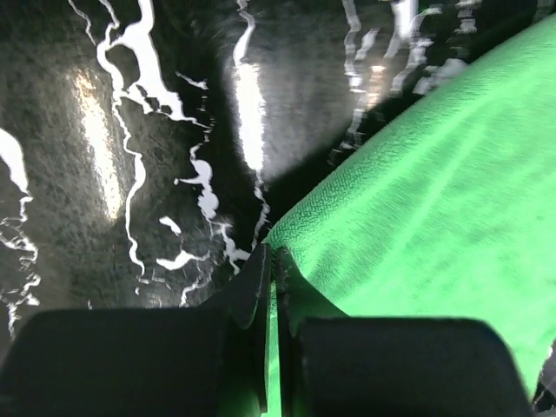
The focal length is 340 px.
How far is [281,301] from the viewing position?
8.7 cm

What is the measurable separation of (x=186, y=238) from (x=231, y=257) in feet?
0.083

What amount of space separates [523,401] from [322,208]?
0.117 metres

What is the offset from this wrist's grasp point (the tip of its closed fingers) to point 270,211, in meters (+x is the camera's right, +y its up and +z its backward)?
(-0.002, 0.019, -0.014)

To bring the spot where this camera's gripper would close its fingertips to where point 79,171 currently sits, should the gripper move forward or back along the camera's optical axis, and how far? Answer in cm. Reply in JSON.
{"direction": "back", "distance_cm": 1.8}

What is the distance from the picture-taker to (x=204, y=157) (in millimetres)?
141

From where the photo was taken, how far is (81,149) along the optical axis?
5.02 inches

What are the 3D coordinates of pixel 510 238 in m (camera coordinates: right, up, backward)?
(0.145, -0.017, -0.211)

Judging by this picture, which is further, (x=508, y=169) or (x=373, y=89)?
(x=508, y=169)

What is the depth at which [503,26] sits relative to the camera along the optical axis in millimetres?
146

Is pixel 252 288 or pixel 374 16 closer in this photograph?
pixel 252 288

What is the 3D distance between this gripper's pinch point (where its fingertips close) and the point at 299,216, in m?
0.020

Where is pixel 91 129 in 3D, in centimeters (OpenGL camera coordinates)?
(-7.0, 3.0, -12.5)

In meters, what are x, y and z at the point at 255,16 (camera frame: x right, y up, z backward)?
(-0.008, 0.070, -0.120)

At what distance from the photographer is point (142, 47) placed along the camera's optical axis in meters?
0.116

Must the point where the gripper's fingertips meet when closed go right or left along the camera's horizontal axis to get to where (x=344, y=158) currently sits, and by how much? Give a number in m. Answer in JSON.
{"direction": "right", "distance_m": 0.032}

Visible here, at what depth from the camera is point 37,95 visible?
0.378 ft

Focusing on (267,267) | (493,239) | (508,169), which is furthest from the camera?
(493,239)

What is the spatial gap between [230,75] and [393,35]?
0.068 m

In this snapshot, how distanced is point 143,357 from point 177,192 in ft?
0.394

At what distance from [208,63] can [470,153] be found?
0.132 m

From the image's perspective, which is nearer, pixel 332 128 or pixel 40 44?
pixel 40 44

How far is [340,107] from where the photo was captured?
146mm

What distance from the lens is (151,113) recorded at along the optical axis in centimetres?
12.7

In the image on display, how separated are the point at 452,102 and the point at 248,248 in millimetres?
114

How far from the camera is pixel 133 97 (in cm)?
12.3

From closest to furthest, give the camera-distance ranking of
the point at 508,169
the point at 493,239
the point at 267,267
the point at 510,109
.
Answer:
1. the point at 267,267
2. the point at 510,109
3. the point at 508,169
4. the point at 493,239
